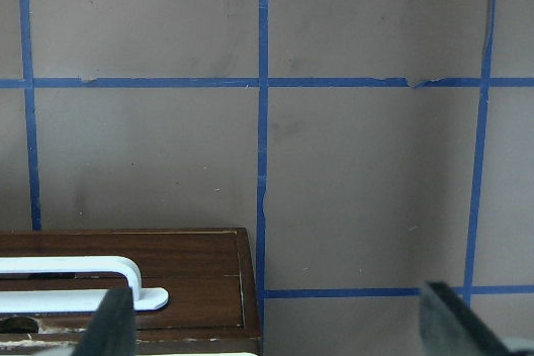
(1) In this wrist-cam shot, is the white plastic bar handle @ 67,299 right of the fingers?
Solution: no
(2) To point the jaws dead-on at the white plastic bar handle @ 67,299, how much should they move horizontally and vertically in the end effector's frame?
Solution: 0.142 m to the left and 0.093 m down
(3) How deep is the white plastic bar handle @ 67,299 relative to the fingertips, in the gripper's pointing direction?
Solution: 0.180 m
